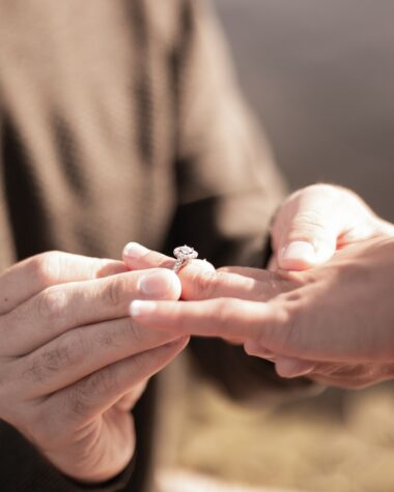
What distance separates the engagement ring @ (x=184, y=257) from the camera, in inches? Tell me briefly. -> About 14.5 inches from the camera.
